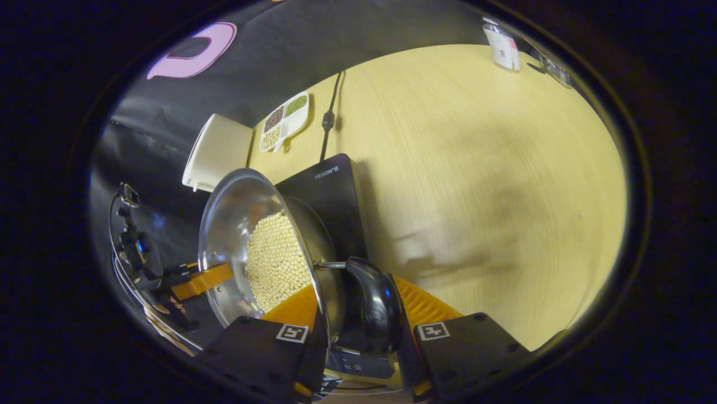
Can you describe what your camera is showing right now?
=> A fisheye view shows a metal pan holding many small pale beads or beans, with a flat black appliance beside and beneath it. My gripper is at the pan's black handle, and a white divided tray with different coloured contents sits further back. Another gripper-like device with an orange part is at the left.
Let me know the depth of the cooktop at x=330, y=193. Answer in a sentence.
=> I'd say 0.203 m.
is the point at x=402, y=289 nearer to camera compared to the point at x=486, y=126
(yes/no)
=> yes
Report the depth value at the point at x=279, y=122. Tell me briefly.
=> Maybe 0.366 m.
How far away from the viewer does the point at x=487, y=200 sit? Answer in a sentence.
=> The point at x=487, y=200 sits about 0.168 m away.
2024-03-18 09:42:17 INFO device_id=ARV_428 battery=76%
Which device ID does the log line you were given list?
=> ARV_428
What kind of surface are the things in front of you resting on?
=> A light wood-grain tabletop
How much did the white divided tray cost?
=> I can't tell the tray's price from what I see.
